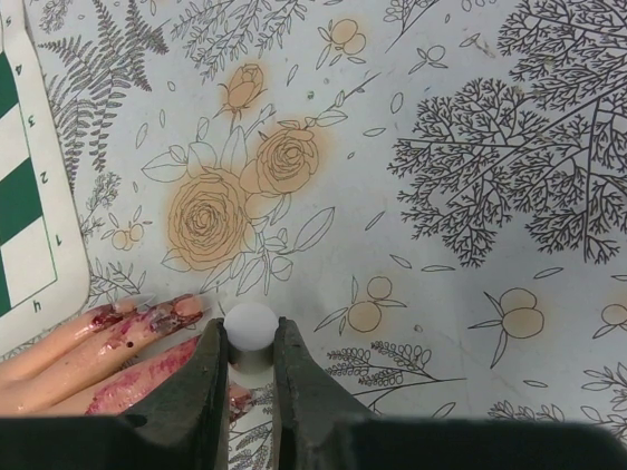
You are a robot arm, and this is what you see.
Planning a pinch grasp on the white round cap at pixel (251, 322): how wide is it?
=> 0.6 inches
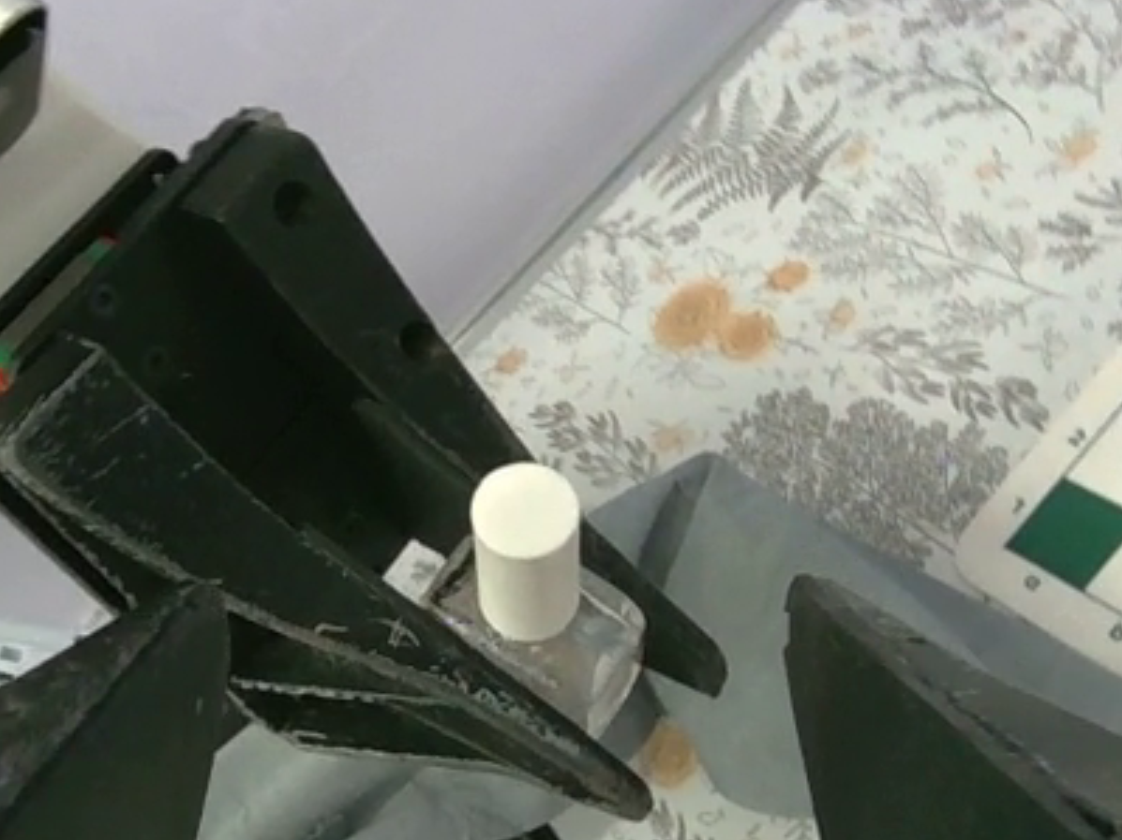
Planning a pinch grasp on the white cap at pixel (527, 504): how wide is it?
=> 0.6 inches
